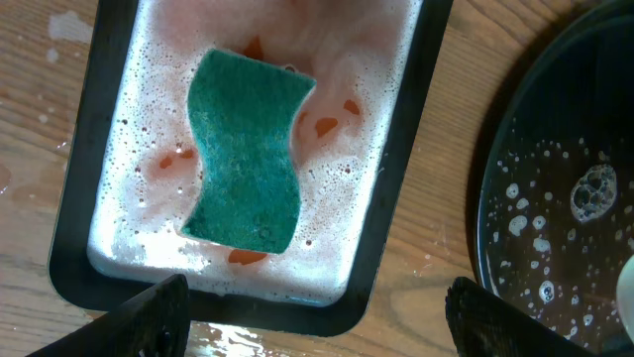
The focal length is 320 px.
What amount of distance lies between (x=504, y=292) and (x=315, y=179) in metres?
0.199

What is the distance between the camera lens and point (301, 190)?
22.9cm

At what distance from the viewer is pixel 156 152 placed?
7.97 inches

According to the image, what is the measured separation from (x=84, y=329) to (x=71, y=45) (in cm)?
19.5

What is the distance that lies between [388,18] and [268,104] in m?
0.110

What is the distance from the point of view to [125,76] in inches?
7.56

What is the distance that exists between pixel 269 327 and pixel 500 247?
200 millimetres

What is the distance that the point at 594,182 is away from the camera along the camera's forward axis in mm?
288

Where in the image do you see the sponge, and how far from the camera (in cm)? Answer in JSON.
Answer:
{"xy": [244, 163], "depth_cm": 19.3}

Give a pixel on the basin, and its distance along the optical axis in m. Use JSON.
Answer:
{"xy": [80, 198], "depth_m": 0.183}

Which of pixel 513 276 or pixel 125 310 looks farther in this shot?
pixel 513 276

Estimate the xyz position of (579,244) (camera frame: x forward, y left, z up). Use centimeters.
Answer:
(29.4, -24.0, -6.0)

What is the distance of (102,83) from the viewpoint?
0.177 m

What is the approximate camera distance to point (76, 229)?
0.187 m

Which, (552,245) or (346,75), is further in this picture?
(552,245)

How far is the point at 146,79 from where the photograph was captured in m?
0.196

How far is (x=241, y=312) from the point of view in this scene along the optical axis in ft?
0.728

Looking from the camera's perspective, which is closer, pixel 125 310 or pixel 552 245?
pixel 125 310

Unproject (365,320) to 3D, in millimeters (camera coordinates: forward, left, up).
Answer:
(264, -37, -117)
